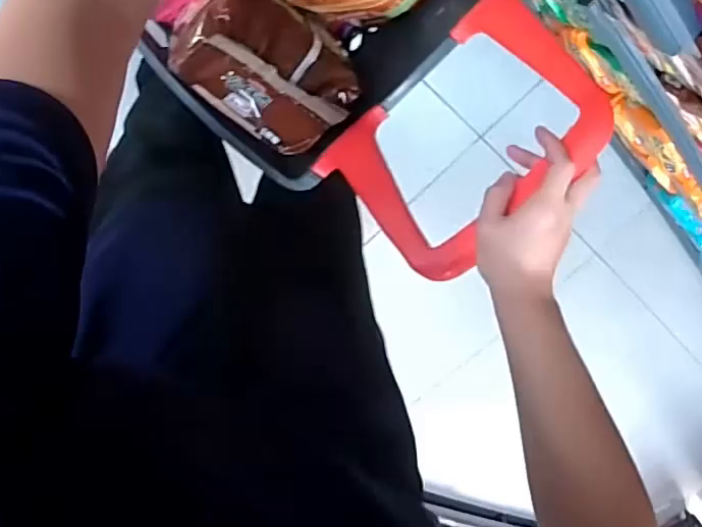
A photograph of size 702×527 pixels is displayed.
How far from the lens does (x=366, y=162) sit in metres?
0.638

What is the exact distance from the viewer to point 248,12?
0.571 metres

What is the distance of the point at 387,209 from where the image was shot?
1.907ft

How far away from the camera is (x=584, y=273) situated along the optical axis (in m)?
1.926

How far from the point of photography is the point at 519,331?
464 millimetres

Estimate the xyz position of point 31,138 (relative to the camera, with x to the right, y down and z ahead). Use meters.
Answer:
(-0.111, -0.039, 0.192)

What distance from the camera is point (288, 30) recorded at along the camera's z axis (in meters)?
0.602

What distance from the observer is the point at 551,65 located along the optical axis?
1.678ft

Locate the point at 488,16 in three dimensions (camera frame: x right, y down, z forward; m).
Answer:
(0.138, -0.249, 0.588)

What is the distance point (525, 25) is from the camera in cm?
54.5

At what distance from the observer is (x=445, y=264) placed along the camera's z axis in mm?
541

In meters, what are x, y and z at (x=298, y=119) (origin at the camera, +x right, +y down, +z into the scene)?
(-0.057, -0.151, 0.650)
